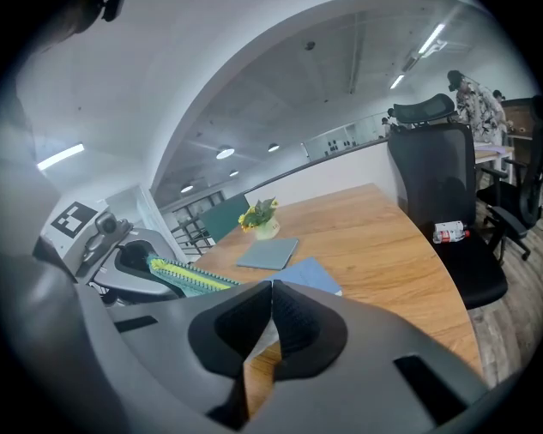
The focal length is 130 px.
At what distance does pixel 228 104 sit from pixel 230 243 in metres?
3.458

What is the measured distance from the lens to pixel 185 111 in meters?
1.079

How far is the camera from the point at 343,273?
0.257 m

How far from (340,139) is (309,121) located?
5.276 ft

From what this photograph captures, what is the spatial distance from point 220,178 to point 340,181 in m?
5.231

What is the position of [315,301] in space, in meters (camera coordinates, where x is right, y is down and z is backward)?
(0.027, 0.052, -0.069)

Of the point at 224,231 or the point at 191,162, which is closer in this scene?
the point at 224,231

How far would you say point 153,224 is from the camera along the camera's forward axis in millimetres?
2415

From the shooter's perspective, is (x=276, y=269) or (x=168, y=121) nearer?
(x=276, y=269)

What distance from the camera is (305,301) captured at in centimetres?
7.2

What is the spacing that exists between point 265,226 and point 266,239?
2.52 inches

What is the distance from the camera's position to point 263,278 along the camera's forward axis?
36.5 centimetres

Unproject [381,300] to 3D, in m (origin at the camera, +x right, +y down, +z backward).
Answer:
(0.189, 0.145, -0.159)

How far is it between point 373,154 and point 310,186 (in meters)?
0.449

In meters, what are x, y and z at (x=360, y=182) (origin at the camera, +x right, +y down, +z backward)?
(0.555, -0.217, -0.697)

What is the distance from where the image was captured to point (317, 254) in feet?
1.173

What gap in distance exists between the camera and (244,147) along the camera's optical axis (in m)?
4.468

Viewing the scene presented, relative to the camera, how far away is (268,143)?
4.864 m

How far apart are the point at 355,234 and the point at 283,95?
170.52 inches

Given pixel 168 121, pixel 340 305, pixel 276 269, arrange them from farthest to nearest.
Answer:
1. pixel 168 121
2. pixel 276 269
3. pixel 340 305

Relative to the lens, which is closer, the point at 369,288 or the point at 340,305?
the point at 340,305

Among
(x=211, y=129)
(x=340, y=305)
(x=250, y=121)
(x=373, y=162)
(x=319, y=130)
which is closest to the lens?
(x=340, y=305)

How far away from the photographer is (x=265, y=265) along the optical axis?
16.12 inches
